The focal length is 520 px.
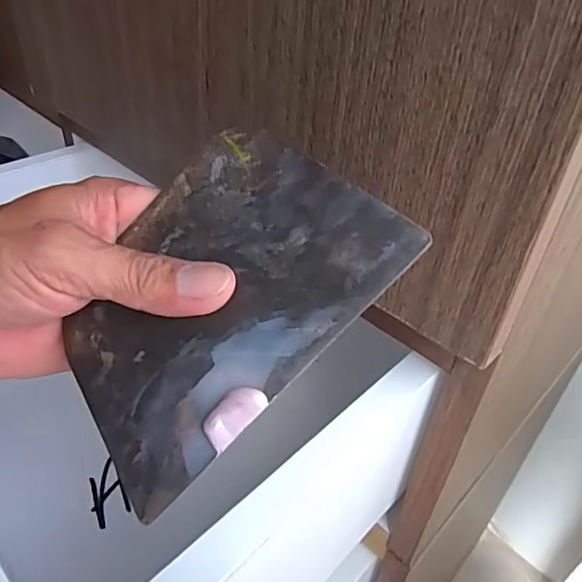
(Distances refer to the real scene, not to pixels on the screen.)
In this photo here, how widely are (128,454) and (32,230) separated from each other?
92mm

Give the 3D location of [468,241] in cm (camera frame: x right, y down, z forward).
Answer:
(7.4, -2.1, 21.5)

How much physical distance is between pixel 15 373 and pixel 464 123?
8.49 inches

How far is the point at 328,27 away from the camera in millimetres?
219

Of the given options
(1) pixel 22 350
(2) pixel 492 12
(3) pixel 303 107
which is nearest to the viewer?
(2) pixel 492 12

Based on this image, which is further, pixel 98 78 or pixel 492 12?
pixel 98 78

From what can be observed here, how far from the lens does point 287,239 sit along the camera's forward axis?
202 mm

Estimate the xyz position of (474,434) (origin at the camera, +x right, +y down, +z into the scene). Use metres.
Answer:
(0.307, 0.239, 0.875)

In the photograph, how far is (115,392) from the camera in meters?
0.208

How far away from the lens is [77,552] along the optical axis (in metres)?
0.327

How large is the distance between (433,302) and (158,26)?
0.230 meters

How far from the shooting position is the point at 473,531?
104.5cm

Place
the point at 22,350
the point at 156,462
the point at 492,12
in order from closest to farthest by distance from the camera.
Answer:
the point at 492,12, the point at 156,462, the point at 22,350

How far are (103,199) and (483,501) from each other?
1014mm

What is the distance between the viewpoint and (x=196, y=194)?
216 mm

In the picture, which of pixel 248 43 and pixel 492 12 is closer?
pixel 492 12

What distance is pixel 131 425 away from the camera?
20.3 cm

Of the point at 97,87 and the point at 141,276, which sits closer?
the point at 141,276

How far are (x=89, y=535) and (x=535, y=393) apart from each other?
28.31 inches

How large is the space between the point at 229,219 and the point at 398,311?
101 millimetres

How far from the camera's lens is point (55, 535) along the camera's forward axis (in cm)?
33.5

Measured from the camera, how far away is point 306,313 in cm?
19.3

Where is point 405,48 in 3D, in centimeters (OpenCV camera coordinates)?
(4.4, -9.4, 19.7)
